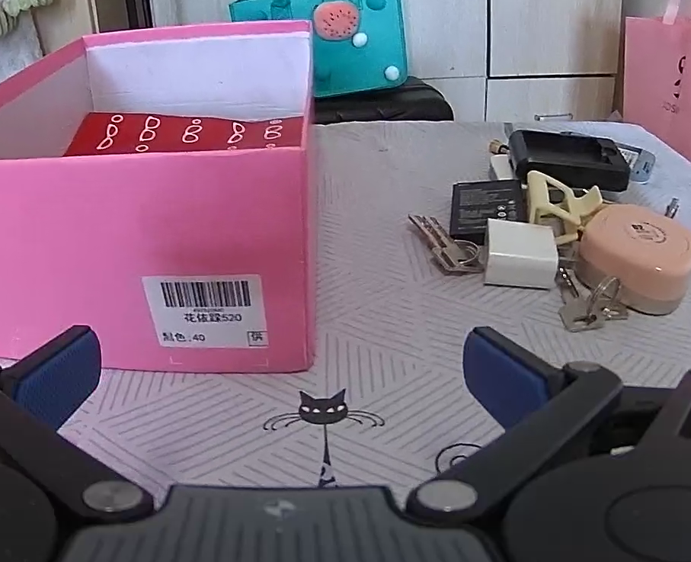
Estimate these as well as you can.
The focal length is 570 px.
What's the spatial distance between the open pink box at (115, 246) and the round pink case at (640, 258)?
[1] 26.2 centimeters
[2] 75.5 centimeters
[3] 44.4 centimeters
[1]
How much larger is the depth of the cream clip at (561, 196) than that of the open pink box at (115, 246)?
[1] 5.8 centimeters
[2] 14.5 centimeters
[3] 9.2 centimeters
[2]
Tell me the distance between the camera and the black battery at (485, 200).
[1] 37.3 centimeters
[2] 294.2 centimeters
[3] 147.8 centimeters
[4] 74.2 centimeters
[1]
